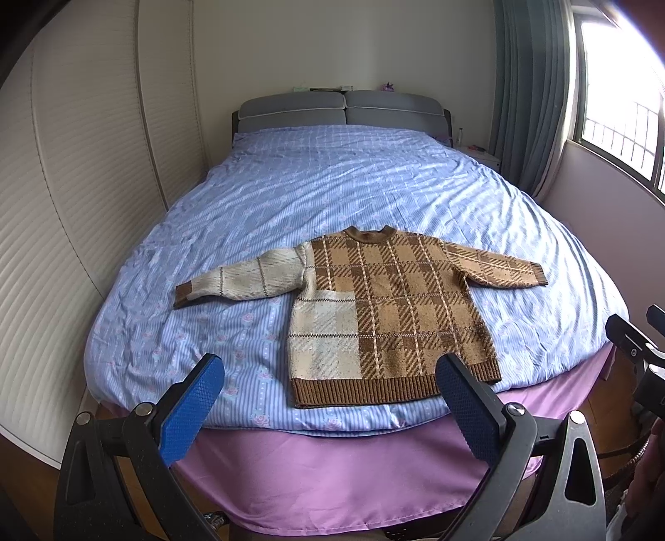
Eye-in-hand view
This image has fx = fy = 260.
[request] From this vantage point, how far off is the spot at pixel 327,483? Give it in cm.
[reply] 27.2
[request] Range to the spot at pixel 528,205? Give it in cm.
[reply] 87.6
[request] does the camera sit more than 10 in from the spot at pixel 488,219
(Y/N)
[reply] Y
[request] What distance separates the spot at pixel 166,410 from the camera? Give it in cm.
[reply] 6.6
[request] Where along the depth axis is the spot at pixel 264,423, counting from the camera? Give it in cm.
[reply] 31.8
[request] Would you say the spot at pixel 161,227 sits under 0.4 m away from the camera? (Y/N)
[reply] N
